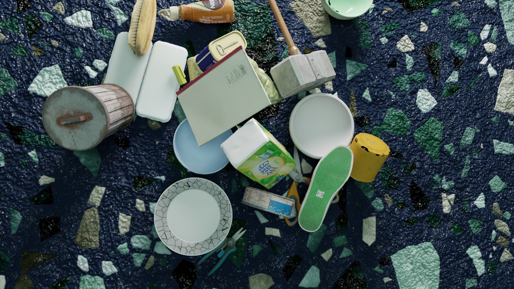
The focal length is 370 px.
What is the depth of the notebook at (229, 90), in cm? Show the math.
Edges: (186, 117), (257, 75)
Physical size across the view ≈ 19.1 cm
Apparent size = sqrt((257 - 186)^2 + (117 - 75)^2) = 82 px
Distance = focal length * physical size / apparent size = 370 * 19.1 / 82 = 86.2 cm
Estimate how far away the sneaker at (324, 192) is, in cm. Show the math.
Edges: (348, 147), (301, 228)
Physical size across the view ≈ 24.2 cm
Apparent size = sqrt((348 - 301)^2 + (228 - 147)^2) = 94 px
Distance = focal length * physical size / apparent size = 370 * 24.2 / 94 = 95.3 cm
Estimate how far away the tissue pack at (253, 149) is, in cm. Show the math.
Edges: (234, 132), (281, 179)
Physical size across the view ≈ 16.3 cm
Apparent size = sqrt((281 - 234)^2 + (179 - 132)^2) = 66 px
Distance = focal length * physical size / apparent size = 370 * 16.3 / 66 = 91.4 cm
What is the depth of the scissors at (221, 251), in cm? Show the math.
Edges: (245, 229), (207, 275)
Physical size across the view ≈ 15.3 cm
Apparent size = sqrt((245 - 207)^2 + (275 - 229)^2) = 60 px
Distance = focal length * physical size / apparent size = 370 * 15.3 / 60 = 94.3 cm
